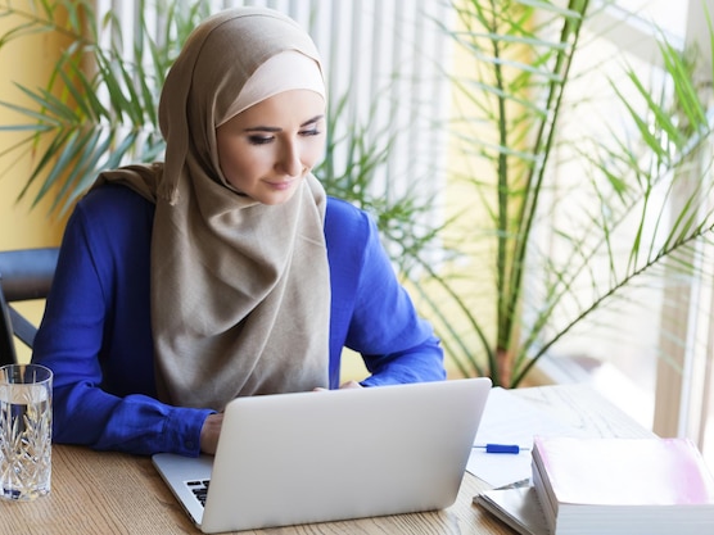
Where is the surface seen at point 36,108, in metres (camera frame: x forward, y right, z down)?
(3.42, -0.93, -0.46)

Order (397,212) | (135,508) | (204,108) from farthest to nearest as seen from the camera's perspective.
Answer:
1. (397,212)
2. (204,108)
3. (135,508)

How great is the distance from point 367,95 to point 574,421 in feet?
6.52

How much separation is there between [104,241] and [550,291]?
4.61 ft

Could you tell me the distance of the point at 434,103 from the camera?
3.74 metres

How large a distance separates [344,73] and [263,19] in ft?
6.01

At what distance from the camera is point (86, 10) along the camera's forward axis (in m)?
3.08

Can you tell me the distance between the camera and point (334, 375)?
211cm

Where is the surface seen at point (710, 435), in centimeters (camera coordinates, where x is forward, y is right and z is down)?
(308, 92, 44)

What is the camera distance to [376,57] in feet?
11.9

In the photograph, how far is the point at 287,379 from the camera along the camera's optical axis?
1.93 m

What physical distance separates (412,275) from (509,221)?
0.43 metres

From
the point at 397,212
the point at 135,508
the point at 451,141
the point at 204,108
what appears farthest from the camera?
the point at 451,141

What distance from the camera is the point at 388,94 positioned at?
3672 mm

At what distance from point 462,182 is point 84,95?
1377 mm

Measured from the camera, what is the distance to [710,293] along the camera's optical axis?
301 centimetres

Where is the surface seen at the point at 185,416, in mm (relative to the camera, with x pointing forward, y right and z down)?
(1651, -240, 209)

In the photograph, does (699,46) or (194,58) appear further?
(699,46)

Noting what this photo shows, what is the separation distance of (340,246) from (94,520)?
0.70m

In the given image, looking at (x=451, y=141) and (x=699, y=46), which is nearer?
(x=699, y=46)

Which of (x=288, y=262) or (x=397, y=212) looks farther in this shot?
(x=397, y=212)

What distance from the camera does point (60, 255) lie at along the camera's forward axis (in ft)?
6.11

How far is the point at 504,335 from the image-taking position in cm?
316
